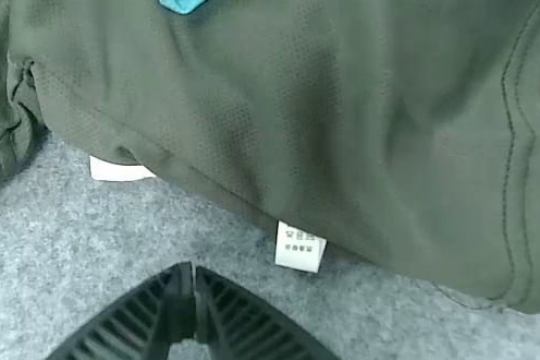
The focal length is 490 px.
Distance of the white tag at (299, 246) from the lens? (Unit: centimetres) 15.6 cm.
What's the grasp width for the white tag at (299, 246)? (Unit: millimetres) 16 mm.
